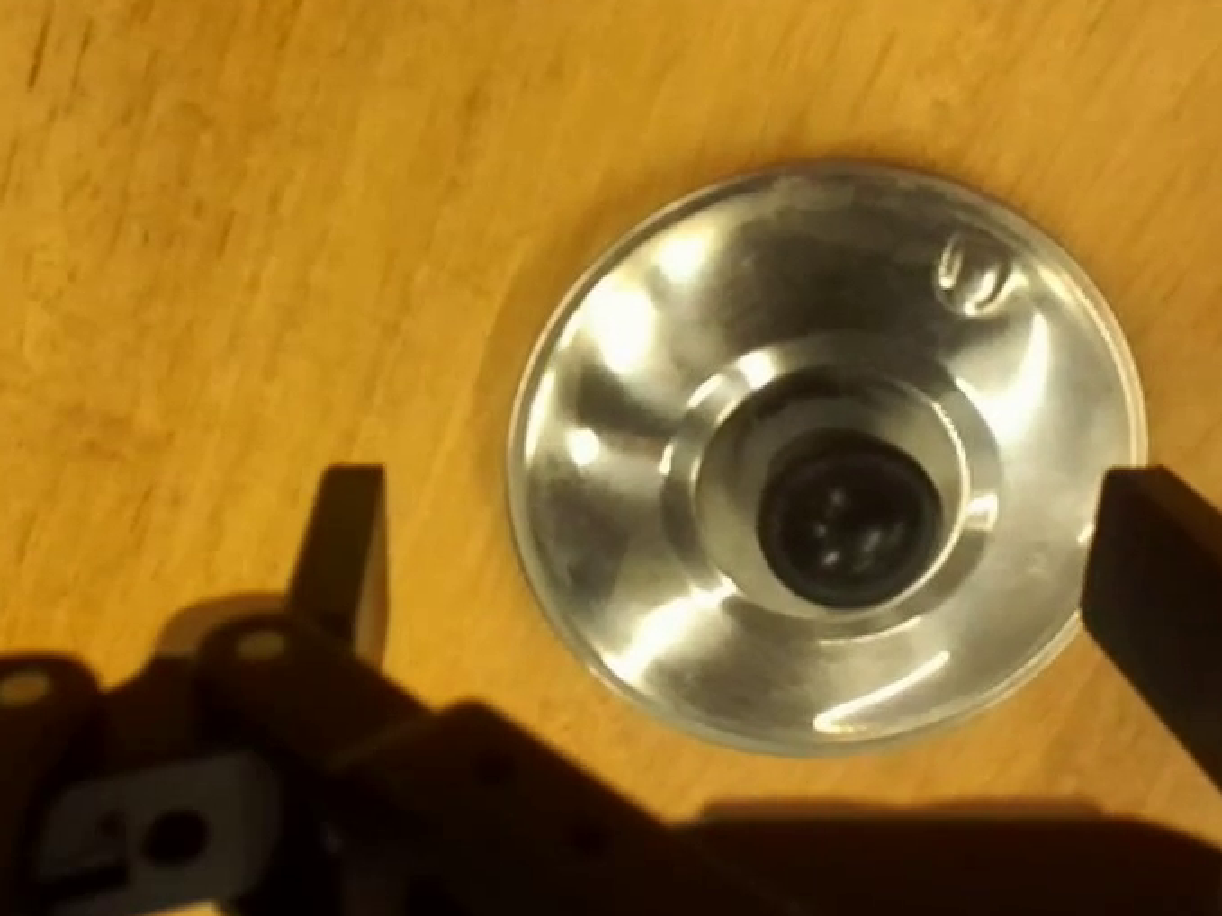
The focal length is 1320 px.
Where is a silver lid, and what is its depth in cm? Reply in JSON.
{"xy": [828, 452], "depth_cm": 18.4}
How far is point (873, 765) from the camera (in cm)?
22.2
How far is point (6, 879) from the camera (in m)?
0.086
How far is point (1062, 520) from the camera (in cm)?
19.8
